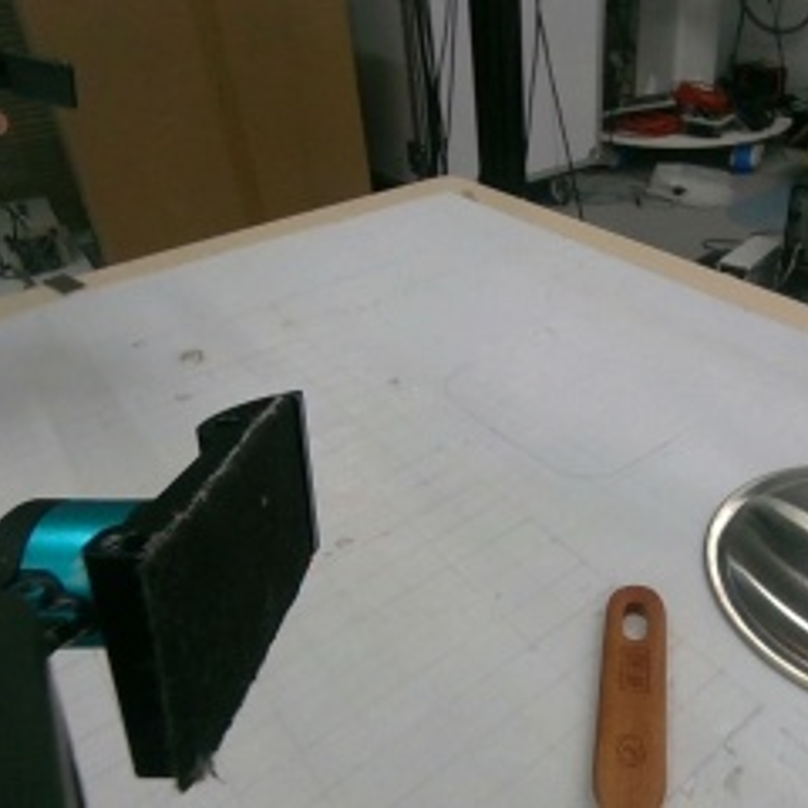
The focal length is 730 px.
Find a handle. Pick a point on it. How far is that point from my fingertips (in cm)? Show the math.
Where the fingertips would meet: pixel (572, 445), depth ≈ 11.2 cm
Handle: pixel (631, 755), depth ≈ 24.9 cm
Ahead = object depth − fingertip depth = 24.9 − 11.2 = 13.7 cm
Right of the fingertips ≈ 3.1 cm
Down from the fingertips ≈ 11.4 cm
Total distance = √(ahead² + right² + down²) = √(13.7² + 3.1² + 11.4²) = 18.1 cm
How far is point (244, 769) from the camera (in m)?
0.261
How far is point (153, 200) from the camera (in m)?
1.828
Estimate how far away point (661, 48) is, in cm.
293.5
